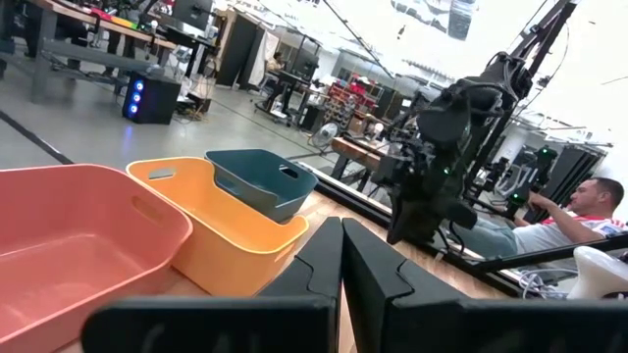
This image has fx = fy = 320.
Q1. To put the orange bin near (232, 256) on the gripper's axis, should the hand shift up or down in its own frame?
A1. Shift down.

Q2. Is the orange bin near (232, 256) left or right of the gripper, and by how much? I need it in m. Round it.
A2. 0.09 m to the left, approximately.

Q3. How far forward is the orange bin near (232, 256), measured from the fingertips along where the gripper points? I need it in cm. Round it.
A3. Estimated 16 cm.

